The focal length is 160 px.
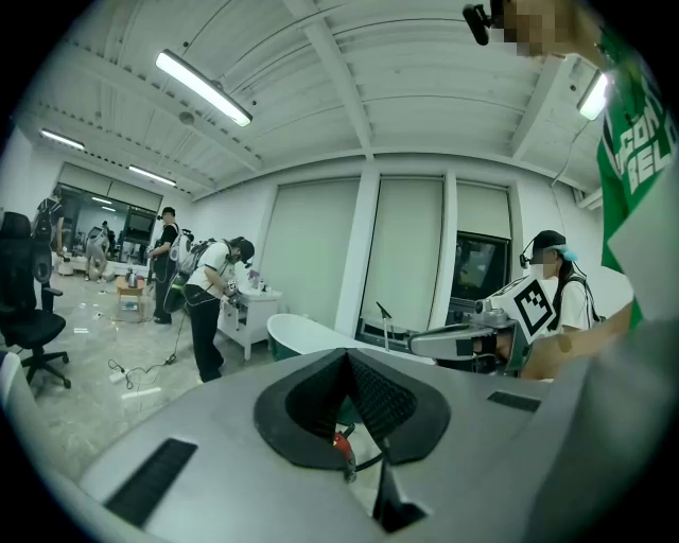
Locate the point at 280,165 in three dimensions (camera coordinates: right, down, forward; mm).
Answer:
(-982, -1640, 2137)

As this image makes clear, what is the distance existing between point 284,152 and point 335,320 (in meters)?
2.575

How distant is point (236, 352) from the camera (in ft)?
5.420

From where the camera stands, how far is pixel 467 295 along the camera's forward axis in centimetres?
151.7

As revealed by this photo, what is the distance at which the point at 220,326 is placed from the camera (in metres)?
1.792

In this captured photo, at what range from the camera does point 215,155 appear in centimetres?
205.2

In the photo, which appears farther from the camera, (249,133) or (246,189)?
(246,189)

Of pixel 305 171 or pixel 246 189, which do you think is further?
pixel 246 189

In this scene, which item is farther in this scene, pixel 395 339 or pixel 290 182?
pixel 290 182

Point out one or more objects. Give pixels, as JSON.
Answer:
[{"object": "red vacuum", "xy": [341, 439]}]

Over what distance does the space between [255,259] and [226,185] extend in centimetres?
207.2

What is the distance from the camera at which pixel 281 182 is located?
96.30 inches

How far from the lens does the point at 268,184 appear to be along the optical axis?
244.7cm

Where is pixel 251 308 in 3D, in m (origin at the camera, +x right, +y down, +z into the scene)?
(-1.029, 0.412, 1.634)

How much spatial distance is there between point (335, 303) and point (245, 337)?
1153 millimetres

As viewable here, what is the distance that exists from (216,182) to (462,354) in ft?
15.780

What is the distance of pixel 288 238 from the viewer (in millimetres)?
2331

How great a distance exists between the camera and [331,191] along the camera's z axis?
216.8 centimetres
